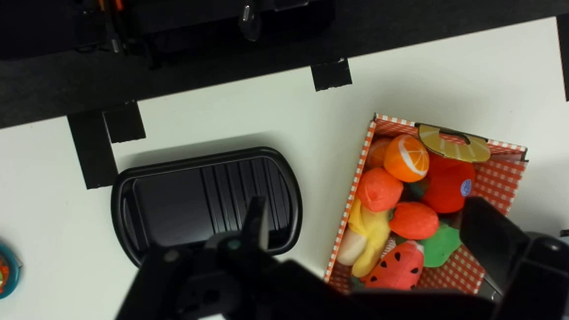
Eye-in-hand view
[request] What distance is the basket near <500, 181> from the camera at?
[reply] 405 mm
[request] What's the z-distance of the watermelon toy near <399, 267> from the camera?
[reply] 423 mm
[request] Of pixel <47, 135> and the blue label near <467, 186>, which one is farther from the camera?
[reply] pixel <47, 135>
[request] the depth at pixel <357, 201>?
[reply] 458 mm
